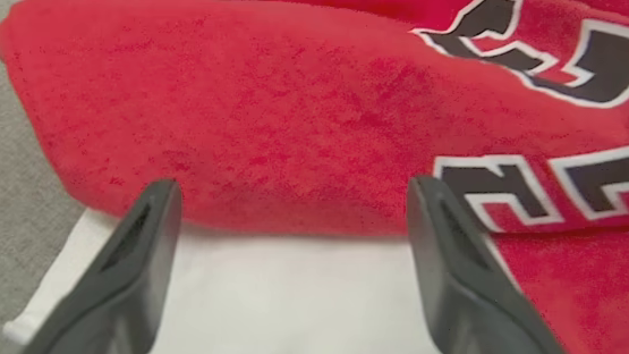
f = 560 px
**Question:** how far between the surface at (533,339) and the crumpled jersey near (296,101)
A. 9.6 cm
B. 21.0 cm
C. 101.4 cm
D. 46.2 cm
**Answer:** A

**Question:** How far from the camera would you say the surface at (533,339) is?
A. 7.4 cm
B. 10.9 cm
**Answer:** A

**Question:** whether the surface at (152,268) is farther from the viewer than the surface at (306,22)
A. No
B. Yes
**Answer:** A

